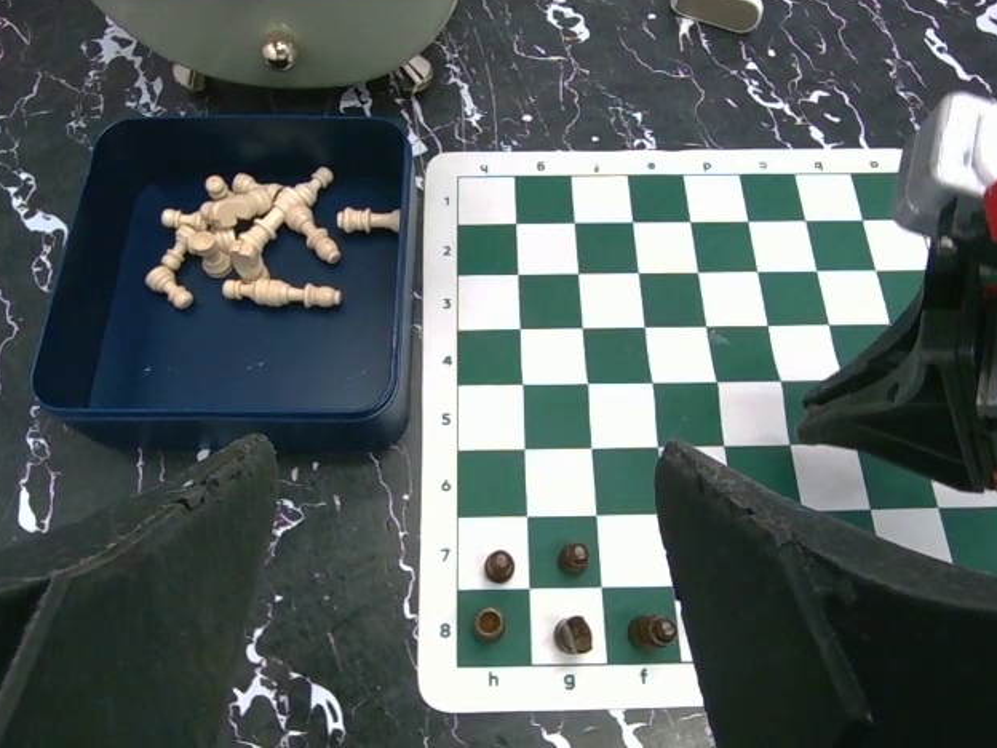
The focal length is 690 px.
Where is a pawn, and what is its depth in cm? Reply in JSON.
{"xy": [160, 280], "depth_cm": 40.6}
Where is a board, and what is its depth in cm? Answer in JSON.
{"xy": [659, 285], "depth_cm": 42.0}
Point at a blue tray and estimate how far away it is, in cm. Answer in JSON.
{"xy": [165, 379], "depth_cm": 39.6}
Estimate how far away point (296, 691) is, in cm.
33.6
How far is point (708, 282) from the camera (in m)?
0.42
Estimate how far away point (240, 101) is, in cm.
47.7
